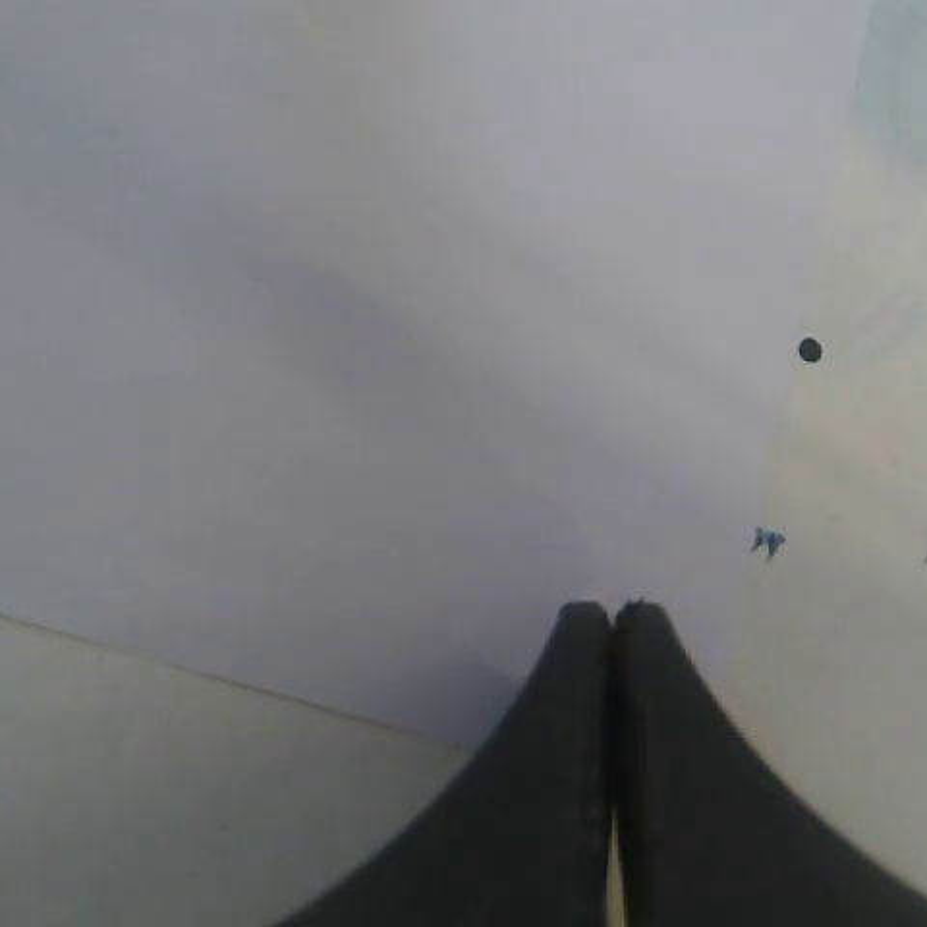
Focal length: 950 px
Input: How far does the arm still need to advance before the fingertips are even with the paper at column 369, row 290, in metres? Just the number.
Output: 0.026
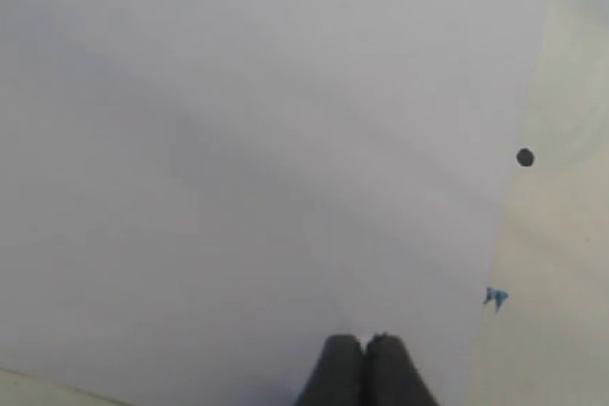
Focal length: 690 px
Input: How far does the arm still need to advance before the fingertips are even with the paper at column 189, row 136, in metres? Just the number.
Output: 0.024
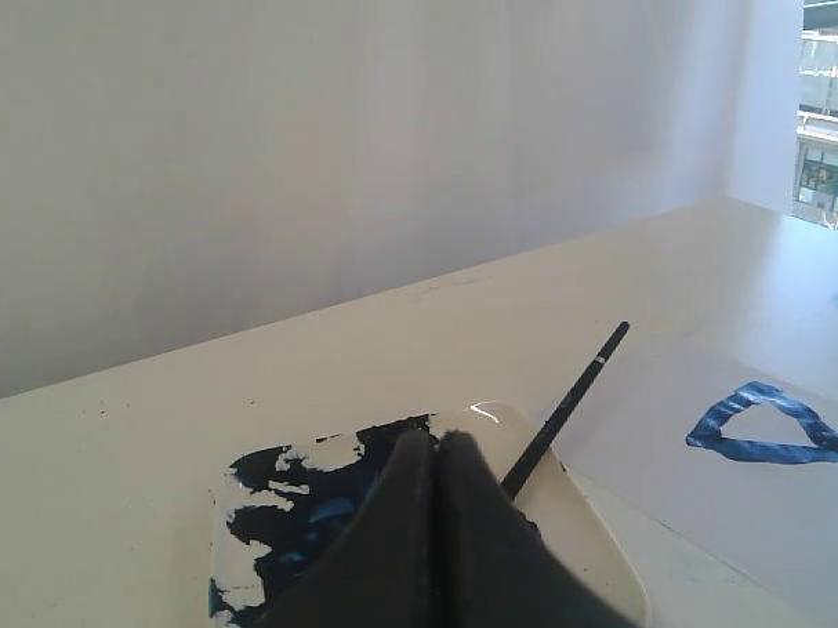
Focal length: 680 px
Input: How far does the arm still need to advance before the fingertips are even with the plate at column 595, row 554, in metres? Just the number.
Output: 0.232
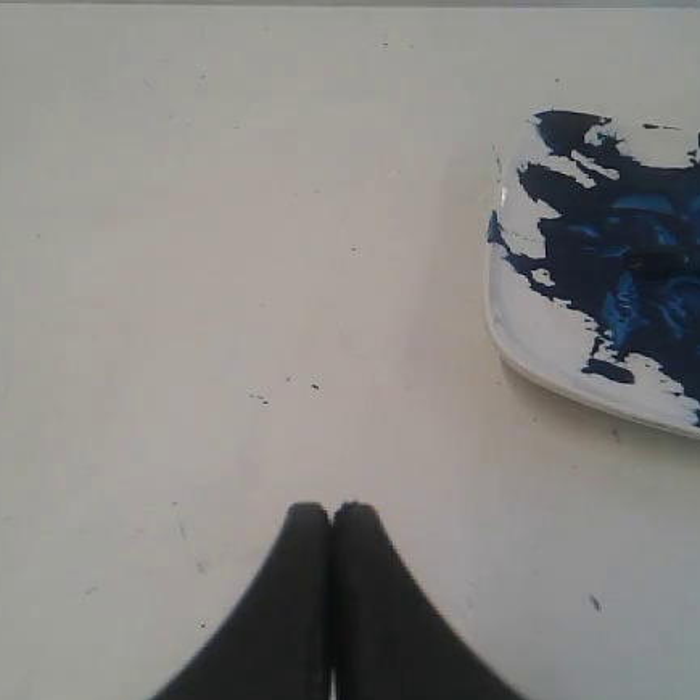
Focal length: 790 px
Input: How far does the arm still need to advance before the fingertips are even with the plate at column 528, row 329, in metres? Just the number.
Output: 0.217
